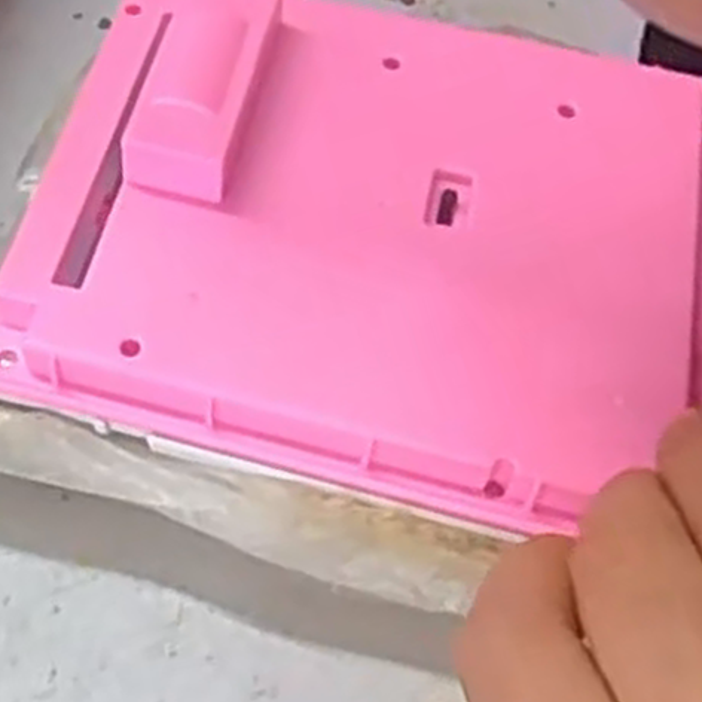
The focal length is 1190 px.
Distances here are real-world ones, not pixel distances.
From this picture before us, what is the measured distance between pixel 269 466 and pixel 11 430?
0.058 m

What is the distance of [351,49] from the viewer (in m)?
0.301

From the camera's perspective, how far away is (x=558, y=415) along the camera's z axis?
255mm

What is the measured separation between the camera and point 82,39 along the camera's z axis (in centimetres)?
37.5

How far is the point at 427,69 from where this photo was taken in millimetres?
301

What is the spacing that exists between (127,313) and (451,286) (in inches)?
2.86

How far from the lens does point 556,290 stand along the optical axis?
274mm

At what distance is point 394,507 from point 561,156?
0.096 metres

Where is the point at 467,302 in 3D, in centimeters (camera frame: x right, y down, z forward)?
(2.5, -1.1, 27.1)

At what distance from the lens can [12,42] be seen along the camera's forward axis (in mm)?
370

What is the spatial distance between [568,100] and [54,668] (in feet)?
0.599

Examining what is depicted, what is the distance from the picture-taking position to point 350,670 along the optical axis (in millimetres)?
281

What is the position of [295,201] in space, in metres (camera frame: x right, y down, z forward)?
(-0.013, -0.035, 0.277)

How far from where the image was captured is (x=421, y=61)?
30.2 centimetres

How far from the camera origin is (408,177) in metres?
0.286

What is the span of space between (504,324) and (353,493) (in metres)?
0.049

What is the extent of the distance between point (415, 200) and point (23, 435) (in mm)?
106

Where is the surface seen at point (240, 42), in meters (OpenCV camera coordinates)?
(-0.026, -0.074, 0.278)
